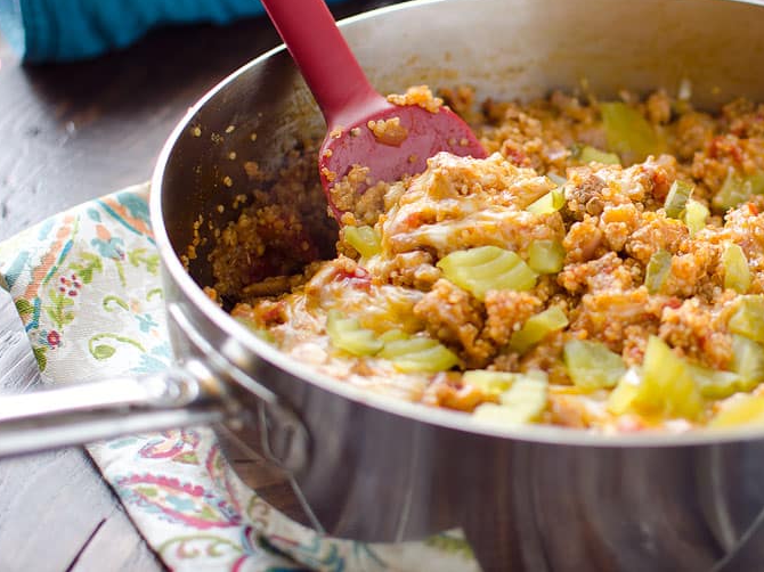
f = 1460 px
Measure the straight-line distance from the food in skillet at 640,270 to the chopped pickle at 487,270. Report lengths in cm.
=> 4.8 centimetres
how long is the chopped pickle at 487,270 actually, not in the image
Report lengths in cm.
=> 3.0 centimetres
